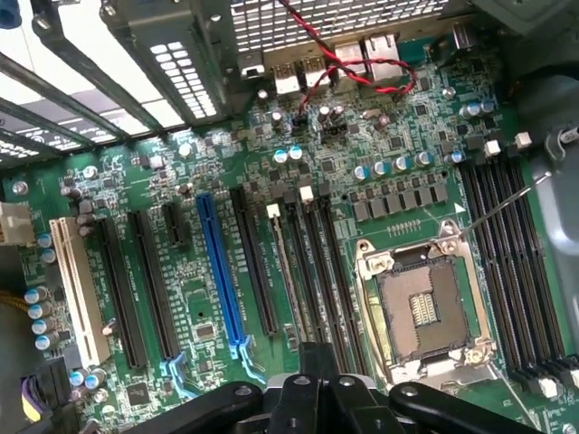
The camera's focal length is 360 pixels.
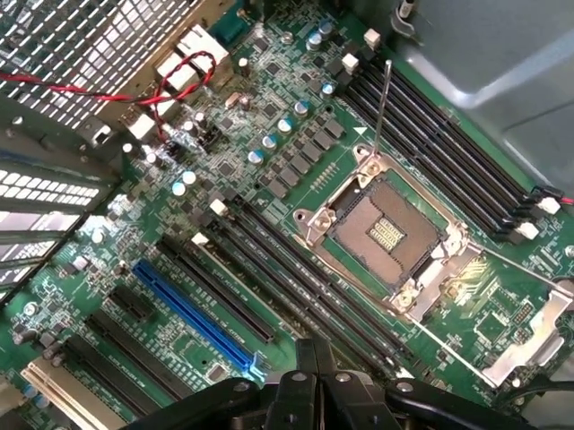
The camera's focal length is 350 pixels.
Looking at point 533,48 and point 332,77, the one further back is point 332,77.
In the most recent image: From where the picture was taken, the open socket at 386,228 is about 22.4 centimetres away.
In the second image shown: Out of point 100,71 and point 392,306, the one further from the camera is point 392,306.
